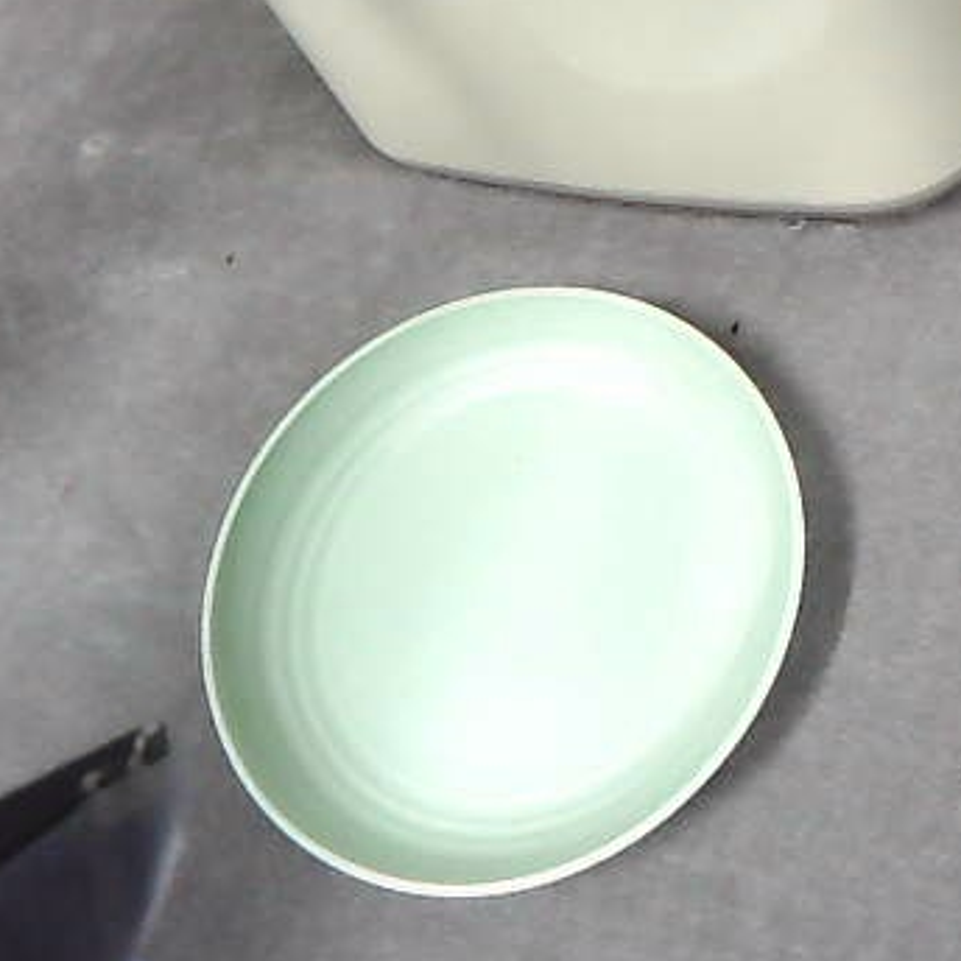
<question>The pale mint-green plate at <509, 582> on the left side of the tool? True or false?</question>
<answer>True.</answer>
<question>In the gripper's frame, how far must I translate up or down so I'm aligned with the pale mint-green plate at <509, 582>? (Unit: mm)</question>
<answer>Down 97 millimetres.</answer>
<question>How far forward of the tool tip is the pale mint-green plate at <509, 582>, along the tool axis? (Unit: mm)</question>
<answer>260 millimetres.</answer>
